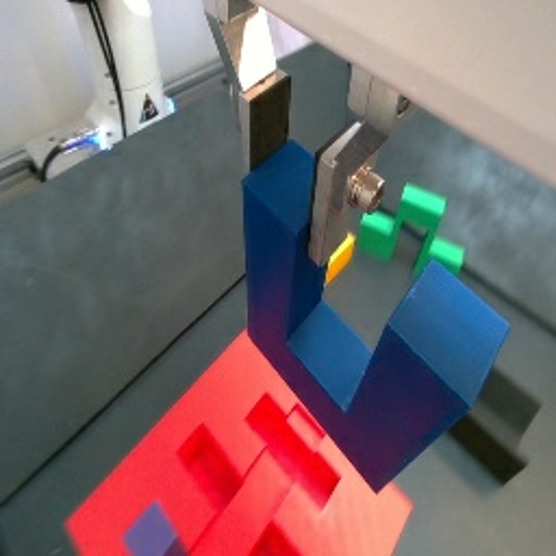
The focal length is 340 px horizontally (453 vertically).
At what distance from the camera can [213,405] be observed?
1.216 feet

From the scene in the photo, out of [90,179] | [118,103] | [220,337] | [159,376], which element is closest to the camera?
[90,179]

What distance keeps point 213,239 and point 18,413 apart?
0.923ft

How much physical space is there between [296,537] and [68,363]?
0.960 feet

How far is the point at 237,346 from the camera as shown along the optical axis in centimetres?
41.0

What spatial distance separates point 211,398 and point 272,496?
3.93 inches

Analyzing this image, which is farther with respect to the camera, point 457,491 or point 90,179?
point 90,179

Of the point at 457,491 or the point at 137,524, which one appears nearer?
the point at 137,524

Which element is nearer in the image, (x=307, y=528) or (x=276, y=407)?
(x=307, y=528)

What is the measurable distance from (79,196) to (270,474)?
32.7 cm

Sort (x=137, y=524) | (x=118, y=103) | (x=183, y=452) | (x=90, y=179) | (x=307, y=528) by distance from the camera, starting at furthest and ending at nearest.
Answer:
(x=118, y=103), (x=90, y=179), (x=183, y=452), (x=307, y=528), (x=137, y=524)

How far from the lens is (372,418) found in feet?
0.508

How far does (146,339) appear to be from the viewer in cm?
44.5

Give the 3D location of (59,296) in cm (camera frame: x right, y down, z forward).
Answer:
(-24.6, 1.4, 39.2)

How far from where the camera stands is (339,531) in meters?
0.311

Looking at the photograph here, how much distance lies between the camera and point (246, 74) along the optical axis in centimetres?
13.1

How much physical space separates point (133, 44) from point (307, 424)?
1.544ft

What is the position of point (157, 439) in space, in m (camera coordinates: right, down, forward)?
(-0.117, 0.123, 0.348)

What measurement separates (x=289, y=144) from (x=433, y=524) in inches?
14.36

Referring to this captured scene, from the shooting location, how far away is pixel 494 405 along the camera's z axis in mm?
431

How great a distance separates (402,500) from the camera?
1.072 ft

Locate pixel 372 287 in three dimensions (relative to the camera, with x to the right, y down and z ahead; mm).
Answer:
(161, 9, 544)

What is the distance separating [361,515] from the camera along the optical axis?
319 mm
